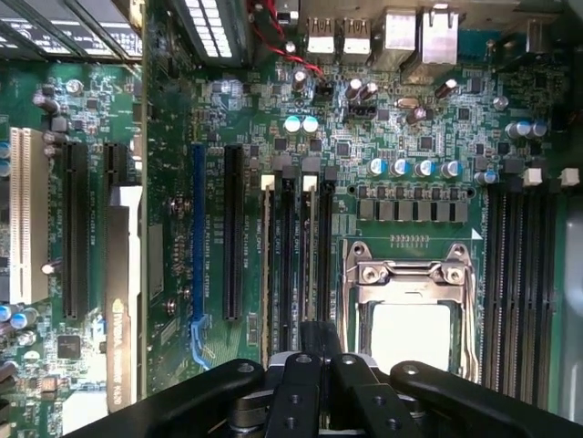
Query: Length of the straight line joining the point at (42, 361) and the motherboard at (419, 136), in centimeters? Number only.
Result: 24
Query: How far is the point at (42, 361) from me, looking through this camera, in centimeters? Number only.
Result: 19
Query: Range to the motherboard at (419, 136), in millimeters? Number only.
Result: 195
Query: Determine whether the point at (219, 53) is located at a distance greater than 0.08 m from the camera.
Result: Yes
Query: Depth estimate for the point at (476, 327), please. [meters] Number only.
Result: 0.20
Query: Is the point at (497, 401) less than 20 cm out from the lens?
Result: Yes
